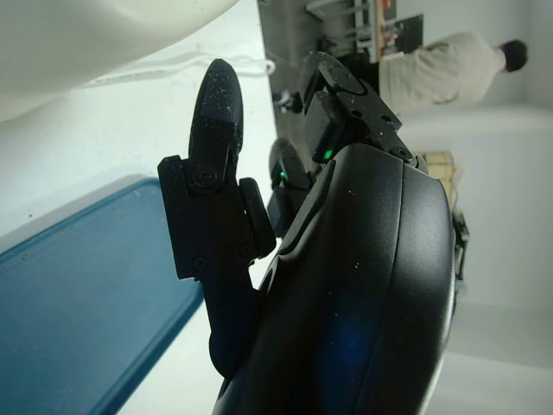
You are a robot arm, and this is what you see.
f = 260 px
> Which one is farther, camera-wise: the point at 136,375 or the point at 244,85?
point at 244,85
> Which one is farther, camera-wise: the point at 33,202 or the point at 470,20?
point at 470,20
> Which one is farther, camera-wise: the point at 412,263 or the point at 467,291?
point at 467,291
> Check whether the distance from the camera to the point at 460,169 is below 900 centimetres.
Yes
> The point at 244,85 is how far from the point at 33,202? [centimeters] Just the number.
33.3
